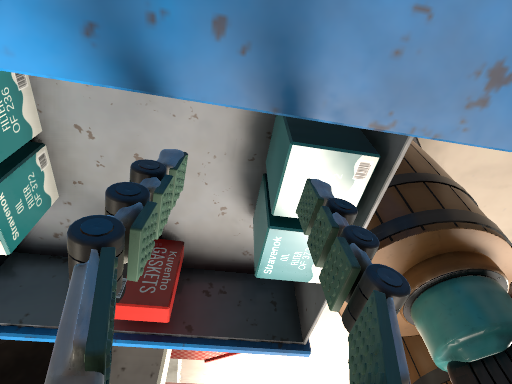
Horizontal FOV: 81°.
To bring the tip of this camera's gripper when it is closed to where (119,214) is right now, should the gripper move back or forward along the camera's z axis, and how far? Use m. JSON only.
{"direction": "back", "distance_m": 0.052}

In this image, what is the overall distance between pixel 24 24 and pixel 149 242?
0.413 feet

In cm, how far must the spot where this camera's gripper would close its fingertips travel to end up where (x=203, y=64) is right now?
7.2

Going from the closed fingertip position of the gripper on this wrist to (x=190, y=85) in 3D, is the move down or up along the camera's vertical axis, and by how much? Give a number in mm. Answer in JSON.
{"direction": "up", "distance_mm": 60}

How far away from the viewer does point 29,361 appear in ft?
4.275

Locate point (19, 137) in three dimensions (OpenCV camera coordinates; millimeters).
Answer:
(-254, -59, 323)

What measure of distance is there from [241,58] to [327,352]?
2524 millimetres

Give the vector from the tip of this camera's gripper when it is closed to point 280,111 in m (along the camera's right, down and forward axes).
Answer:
(0.020, -0.049, 0.021)

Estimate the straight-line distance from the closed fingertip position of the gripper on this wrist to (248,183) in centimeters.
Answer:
26.8

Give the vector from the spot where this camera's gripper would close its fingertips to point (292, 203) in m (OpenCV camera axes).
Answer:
(0.042, 0.008, 0.150)

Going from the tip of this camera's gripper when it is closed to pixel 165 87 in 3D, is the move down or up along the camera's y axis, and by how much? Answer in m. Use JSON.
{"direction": "up", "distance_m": 0.059}

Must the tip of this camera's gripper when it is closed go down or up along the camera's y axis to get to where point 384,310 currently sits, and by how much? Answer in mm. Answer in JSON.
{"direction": "down", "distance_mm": 31}

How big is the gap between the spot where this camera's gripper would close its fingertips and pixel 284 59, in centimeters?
7.4

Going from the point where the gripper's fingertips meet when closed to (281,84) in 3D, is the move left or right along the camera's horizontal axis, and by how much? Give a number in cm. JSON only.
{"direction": "right", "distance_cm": 1.9}

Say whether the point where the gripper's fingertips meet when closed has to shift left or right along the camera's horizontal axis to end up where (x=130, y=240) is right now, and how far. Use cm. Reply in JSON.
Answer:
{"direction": "left", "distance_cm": 3.3}

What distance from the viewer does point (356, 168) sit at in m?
0.278

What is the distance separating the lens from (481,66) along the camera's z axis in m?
0.159

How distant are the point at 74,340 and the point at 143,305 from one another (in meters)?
0.356

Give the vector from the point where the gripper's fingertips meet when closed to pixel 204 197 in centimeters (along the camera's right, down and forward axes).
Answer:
(-6.8, 0.5, 27.9)

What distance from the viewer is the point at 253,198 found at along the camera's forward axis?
43.3 centimetres
